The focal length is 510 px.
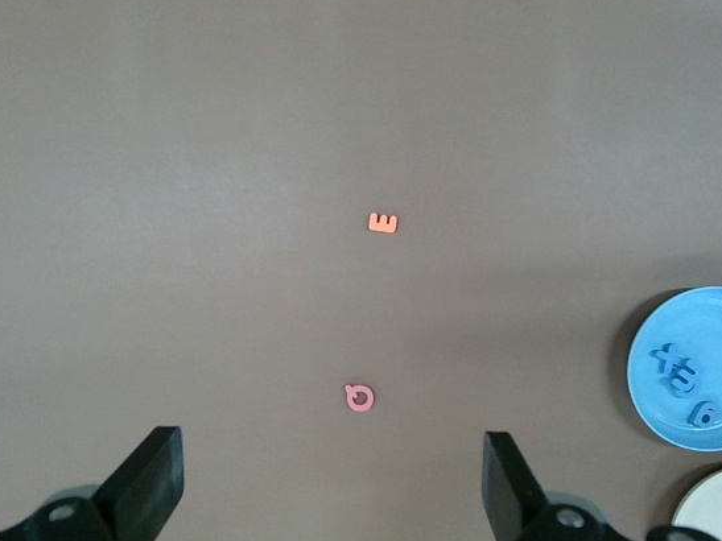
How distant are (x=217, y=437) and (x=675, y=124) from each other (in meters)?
0.675

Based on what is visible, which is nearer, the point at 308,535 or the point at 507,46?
the point at 507,46

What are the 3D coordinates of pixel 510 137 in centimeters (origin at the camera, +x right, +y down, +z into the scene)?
(17.8, -15.8, 60.5)

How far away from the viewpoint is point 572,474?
63.4 cm

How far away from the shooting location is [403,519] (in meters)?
0.643

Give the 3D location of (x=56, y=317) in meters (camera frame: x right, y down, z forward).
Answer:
(-0.378, 0.058, 0.634)

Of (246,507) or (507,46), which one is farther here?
(246,507)

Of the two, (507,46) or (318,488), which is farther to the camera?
(318,488)

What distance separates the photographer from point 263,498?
25.42 inches

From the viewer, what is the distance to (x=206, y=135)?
0.613 meters

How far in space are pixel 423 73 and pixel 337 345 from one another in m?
0.342

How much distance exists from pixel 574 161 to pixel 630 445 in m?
0.357

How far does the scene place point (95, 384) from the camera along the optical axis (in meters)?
0.639

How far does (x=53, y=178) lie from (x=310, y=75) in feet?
1.108

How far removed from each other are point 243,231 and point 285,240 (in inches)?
2.07

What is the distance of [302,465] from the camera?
2.103 ft

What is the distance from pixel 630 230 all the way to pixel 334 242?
35.7 cm

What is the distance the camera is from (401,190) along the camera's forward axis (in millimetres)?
612

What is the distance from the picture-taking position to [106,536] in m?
0.097

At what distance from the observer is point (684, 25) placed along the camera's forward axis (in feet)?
1.938

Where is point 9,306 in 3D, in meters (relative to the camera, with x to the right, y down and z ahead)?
(-0.436, 0.045, 0.634)
